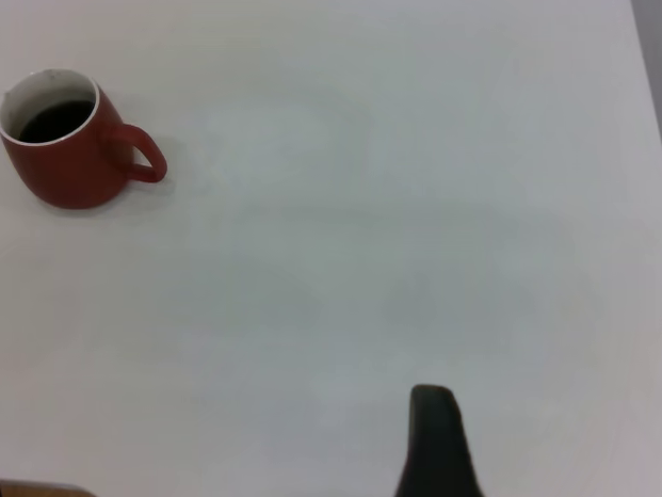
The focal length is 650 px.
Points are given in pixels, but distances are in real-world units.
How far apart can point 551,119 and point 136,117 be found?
0.396m

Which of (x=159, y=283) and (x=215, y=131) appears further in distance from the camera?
(x=215, y=131)

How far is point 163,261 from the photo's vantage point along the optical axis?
54.5 centimetres

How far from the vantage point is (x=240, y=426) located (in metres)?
0.479

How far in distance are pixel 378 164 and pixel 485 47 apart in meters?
0.188

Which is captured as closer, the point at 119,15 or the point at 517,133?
the point at 517,133

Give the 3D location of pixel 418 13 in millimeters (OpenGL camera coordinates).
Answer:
(93, 251, -698)

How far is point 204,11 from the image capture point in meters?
0.695

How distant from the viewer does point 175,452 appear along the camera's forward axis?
46.8cm

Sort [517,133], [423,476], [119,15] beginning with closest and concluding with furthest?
[423,476], [517,133], [119,15]

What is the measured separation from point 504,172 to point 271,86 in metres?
0.240

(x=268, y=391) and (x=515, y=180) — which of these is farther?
(x=515, y=180)

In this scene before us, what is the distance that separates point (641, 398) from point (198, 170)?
16.17 inches

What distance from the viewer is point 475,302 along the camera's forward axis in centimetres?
53.1

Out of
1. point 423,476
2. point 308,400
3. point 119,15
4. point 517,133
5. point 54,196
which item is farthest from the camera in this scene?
point 119,15

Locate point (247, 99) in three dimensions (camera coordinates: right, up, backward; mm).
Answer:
(-81, 146, -635)

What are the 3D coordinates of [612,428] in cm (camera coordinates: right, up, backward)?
(20.7, -13.2, -48.3)

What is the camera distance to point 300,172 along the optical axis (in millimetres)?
593

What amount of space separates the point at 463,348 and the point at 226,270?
0.665 feet

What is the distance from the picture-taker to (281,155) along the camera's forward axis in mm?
603

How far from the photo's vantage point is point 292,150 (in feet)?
1.984

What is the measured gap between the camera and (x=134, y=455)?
0.467m

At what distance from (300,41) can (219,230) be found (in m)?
0.239
